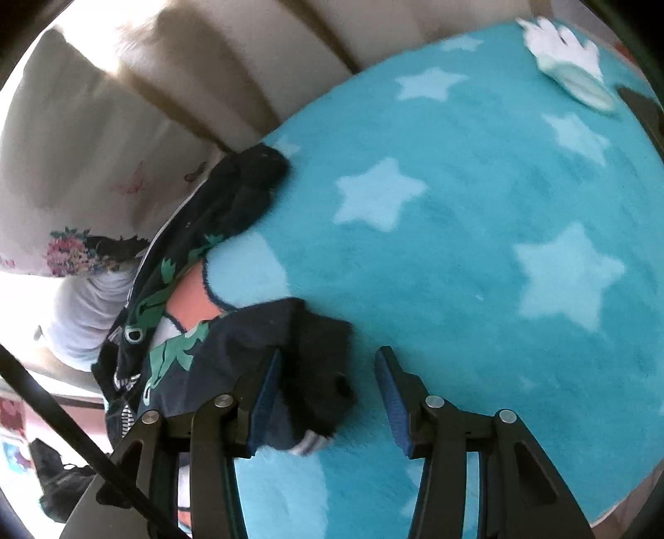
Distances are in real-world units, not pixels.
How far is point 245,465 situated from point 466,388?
15.9cm

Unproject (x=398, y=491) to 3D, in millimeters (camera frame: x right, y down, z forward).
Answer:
(36, 106, 95)

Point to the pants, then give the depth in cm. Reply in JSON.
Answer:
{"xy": [320, 365], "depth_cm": 11.6}

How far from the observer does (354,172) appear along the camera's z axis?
16.2 cm

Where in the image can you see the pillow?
[62, 198]

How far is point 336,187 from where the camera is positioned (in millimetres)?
166

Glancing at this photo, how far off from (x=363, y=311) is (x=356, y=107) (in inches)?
6.73

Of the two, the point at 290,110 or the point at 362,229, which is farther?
the point at 290,110

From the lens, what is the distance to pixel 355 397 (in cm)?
12.4

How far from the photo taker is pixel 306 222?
0.564ft

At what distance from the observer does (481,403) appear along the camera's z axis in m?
0.091

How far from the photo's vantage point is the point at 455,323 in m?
0.109

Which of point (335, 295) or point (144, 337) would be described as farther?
point (144, 337)

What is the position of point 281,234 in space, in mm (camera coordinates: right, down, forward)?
(-34, -37, 182)

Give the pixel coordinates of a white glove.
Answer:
[568, 71]

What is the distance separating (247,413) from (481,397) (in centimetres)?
9.8

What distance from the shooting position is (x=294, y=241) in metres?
0.173

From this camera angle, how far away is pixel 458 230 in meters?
0.118

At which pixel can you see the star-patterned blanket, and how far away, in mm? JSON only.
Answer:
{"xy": [477, 249], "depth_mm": 111}

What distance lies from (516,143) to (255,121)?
25.9 centimetres

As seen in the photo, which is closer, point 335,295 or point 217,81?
point 335,295
